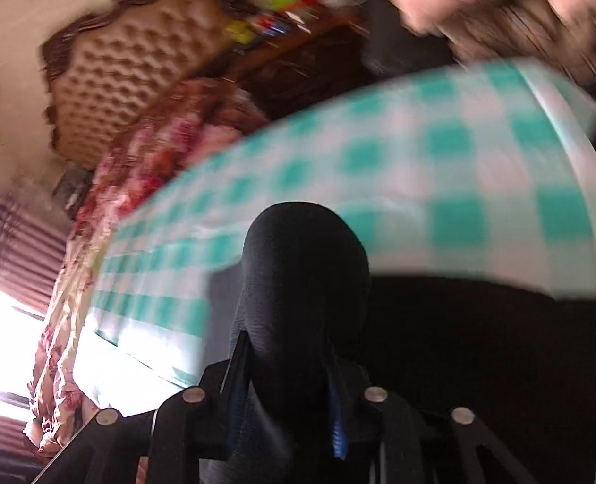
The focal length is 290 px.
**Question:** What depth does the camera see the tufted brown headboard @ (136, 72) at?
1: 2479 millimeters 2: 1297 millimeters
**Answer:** 2

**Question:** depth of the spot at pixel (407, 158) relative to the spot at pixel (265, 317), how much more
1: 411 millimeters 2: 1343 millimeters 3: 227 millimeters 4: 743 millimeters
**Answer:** 3

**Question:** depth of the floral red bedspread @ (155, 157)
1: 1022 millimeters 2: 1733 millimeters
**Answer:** 1

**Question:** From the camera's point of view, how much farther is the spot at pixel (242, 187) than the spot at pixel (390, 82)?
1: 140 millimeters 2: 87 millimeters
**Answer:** 2

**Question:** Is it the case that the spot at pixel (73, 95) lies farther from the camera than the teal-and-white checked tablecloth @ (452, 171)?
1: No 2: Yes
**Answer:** 2

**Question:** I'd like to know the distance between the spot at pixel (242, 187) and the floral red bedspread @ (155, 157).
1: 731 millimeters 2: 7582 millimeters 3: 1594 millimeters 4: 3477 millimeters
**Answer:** 1

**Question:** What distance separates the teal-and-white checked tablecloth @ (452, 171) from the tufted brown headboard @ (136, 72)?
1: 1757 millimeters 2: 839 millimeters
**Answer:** 1

